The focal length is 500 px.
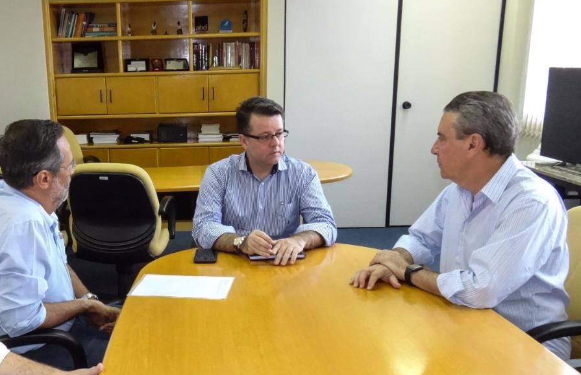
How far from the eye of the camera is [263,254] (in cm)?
179

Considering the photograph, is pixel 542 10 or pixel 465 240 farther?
pixel 542 10

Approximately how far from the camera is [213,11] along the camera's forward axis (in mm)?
5099

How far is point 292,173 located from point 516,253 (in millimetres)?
1089

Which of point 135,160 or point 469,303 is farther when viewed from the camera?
point 135,160

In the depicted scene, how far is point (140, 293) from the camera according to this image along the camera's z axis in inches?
59.5

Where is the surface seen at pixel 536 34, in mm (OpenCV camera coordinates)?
(2009, -1246, 4202)

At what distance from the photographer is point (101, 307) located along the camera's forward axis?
65.4 inches

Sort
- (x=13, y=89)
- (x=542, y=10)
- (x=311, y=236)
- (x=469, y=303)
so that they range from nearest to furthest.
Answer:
(x=469, y=303)
(x=311, y=236)
(x=542, y=10)
(x=13, y=89)

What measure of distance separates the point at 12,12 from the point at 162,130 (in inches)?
70.2

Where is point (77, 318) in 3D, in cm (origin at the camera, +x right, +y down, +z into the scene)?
(-76, 46, 176)

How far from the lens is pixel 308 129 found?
4.67m

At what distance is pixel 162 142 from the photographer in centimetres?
505

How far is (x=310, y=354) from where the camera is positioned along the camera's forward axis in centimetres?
117

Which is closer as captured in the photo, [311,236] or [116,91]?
[311,236]

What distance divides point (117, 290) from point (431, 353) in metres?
2.48

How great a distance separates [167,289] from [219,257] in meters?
0.34

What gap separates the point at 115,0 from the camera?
468 cm

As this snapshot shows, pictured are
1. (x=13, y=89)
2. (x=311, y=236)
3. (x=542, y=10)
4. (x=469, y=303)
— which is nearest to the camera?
(x=469, y=303)

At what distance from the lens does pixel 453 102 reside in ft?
5.41

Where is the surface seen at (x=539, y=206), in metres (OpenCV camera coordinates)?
(0.71, 0.06, 1.46)

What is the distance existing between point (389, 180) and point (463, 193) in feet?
10.2

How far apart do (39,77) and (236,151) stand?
2034mm
